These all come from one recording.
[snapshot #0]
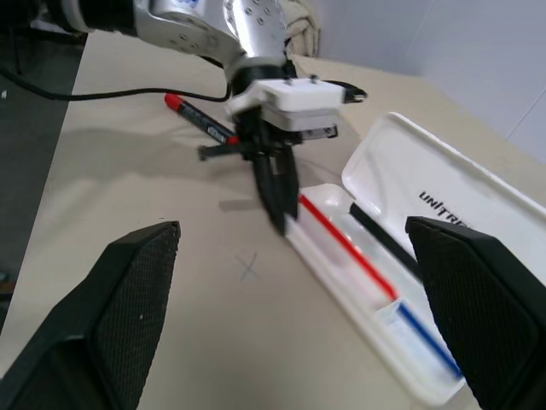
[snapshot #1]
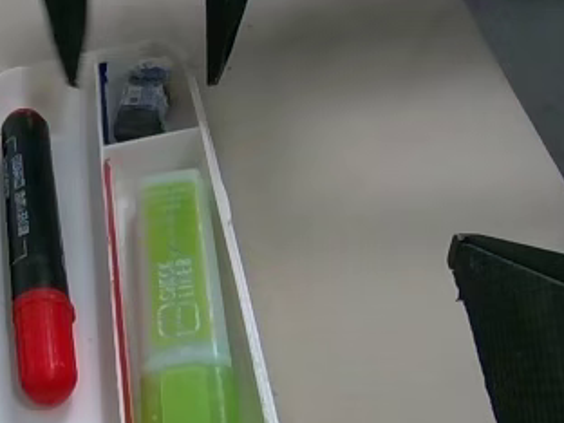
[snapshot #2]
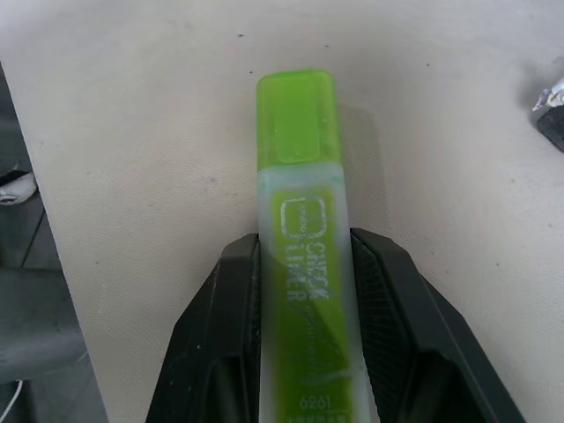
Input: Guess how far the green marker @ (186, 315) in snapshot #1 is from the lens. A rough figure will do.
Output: about 20 centimeters
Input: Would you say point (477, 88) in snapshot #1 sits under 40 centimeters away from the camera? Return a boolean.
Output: true
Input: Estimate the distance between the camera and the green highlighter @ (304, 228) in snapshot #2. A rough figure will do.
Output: about 9 centimeters
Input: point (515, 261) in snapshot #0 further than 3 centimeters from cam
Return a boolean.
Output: true
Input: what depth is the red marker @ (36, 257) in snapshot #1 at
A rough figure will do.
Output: about 21 centimeters
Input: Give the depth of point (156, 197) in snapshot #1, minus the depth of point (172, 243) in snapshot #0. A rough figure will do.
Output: 14 centimeters
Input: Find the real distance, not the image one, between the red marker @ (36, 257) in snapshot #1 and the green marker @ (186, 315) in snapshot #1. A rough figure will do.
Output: about 5 centimeters
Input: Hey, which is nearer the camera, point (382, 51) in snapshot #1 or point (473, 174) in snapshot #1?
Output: point (473, 174) in snapshot #1
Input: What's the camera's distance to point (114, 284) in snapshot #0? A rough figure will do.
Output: about 6 centimeters
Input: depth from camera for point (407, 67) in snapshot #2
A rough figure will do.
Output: about 12 centimeters
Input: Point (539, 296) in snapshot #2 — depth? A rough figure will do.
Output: about 9 centimeters
